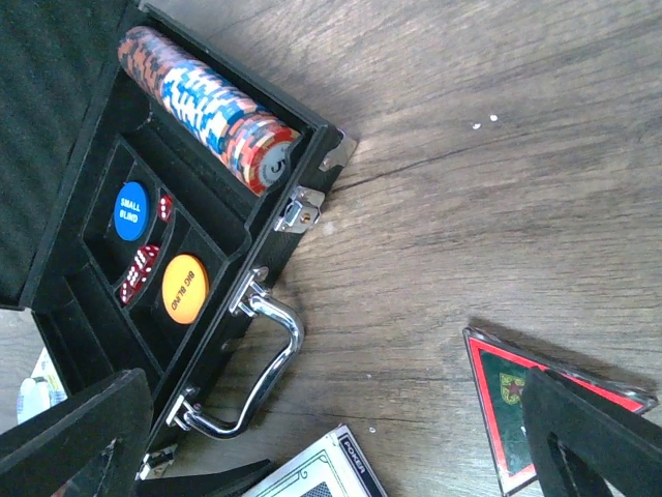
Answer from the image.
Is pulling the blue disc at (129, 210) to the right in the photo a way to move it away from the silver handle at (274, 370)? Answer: no
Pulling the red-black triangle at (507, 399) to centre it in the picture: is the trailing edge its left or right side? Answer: right
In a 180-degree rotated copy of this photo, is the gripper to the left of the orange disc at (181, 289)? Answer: yes
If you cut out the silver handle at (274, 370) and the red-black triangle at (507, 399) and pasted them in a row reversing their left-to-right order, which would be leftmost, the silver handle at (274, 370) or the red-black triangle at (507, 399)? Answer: the red-black triangle
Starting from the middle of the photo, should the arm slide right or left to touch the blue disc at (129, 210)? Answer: left
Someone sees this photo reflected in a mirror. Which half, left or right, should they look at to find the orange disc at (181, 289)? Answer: right
